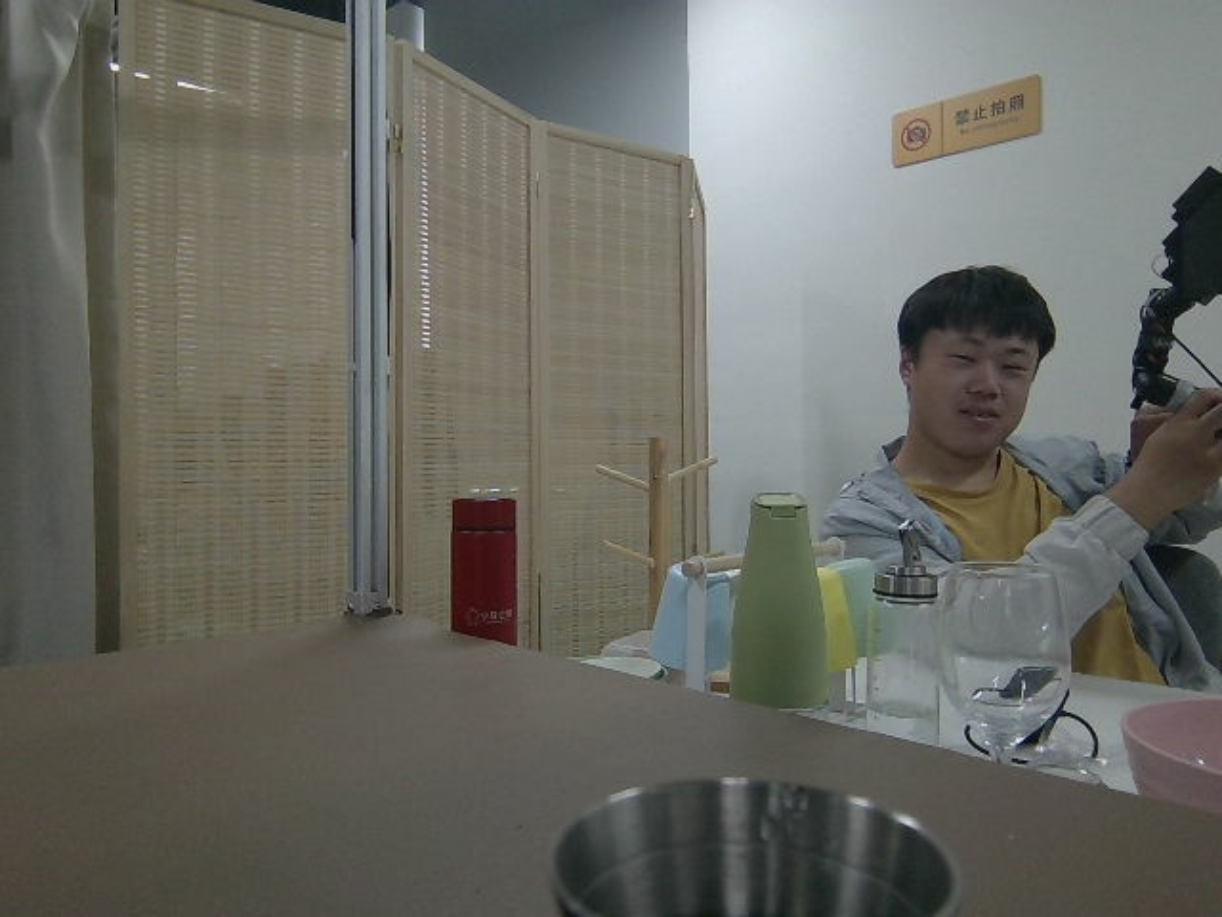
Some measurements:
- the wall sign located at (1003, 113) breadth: 0.16 metres
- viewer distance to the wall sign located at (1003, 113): 2.30 metres
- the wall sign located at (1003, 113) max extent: 0.39 metres
